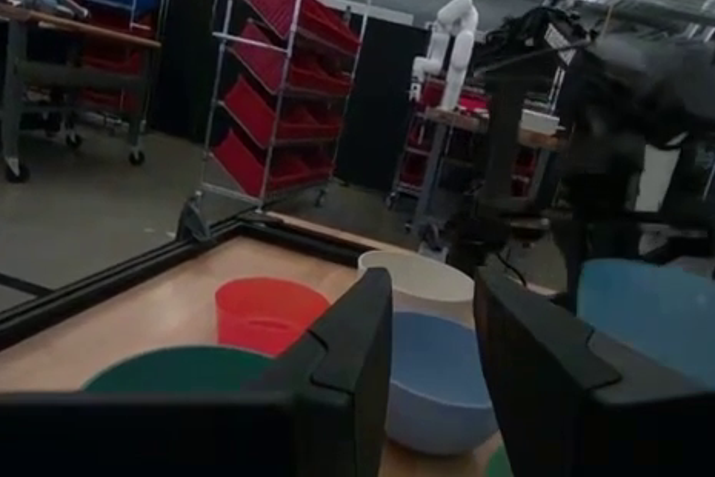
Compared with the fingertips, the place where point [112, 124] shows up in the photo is higher.
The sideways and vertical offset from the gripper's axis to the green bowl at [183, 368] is 15.3 cm to the left and 16.5 cm down.
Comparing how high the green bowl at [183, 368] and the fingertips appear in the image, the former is lower.
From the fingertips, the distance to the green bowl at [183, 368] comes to 29.0 cm.
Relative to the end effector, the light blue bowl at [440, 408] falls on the right.
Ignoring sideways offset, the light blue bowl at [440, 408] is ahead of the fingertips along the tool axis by 19.0 cm.
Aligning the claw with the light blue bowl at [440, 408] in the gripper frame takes 2.5 cm to the right and 20.5 cm down.
